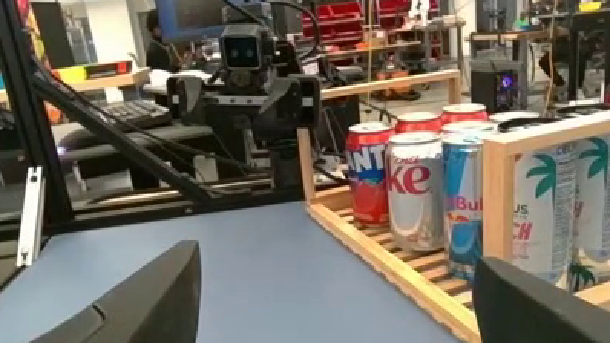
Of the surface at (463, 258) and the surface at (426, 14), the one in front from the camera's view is the surface at (463, 258).
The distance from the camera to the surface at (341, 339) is 0.41 m.
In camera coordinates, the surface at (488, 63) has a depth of 5.14 m.
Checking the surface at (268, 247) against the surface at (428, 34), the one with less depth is the surface at (268, 247).
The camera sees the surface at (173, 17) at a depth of 1.56 m.
